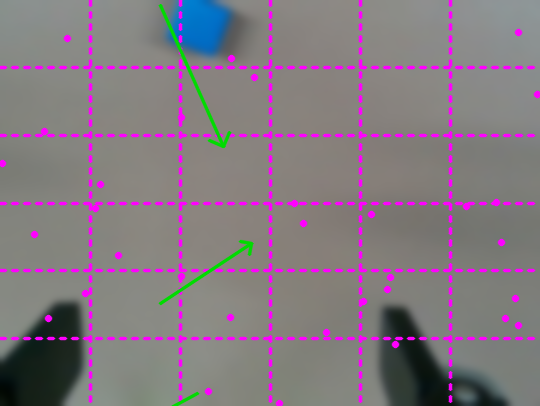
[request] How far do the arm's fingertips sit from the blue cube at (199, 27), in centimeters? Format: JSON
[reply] {"result_cm": 38.2}
